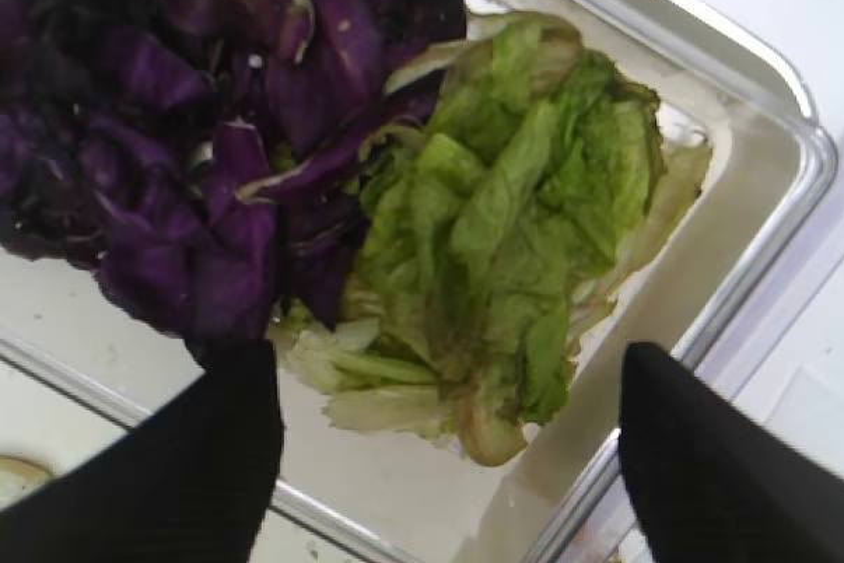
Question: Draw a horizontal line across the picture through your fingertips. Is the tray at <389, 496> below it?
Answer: Yes.

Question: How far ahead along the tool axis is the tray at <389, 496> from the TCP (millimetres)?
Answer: Around 69 millimetres to go.

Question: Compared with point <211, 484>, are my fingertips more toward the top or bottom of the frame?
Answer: The fingertips are nearer the top of the frame than point <211, 484>.

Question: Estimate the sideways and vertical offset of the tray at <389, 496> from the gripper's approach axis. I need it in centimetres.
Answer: Go 1.9 centimetres left and 9.0 centimetres down.

